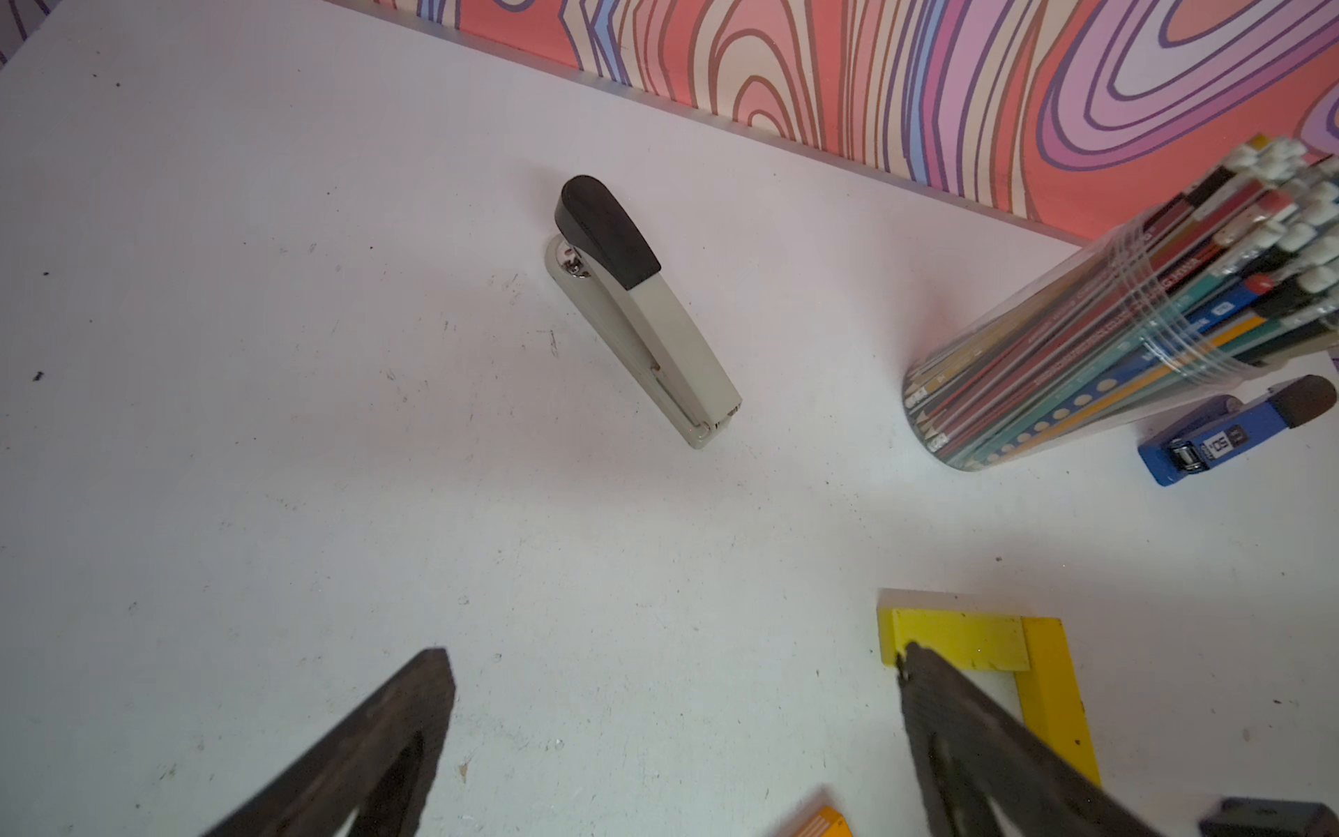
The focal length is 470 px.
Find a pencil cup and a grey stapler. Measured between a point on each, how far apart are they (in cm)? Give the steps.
Pencil cup: at (1085, 356), depth ~ 22.1 cm
Grey stapler: at (602, 263), depth ~ 24.2 cm
Offset across the image ~ 23.6 cm
Depth offset = 24.2 - 22.1 = 2.1 cm
Straight-line distance = sqrt(offset across the image**2 + depth offset**2) = sqrt(23.6**2 + 2.1**2) = 23.7 cm
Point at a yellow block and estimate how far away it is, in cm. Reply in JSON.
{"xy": [978, 640], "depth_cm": 26.2}
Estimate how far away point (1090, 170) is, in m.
0.419
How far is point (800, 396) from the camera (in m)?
0.304
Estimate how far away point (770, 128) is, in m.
0.406
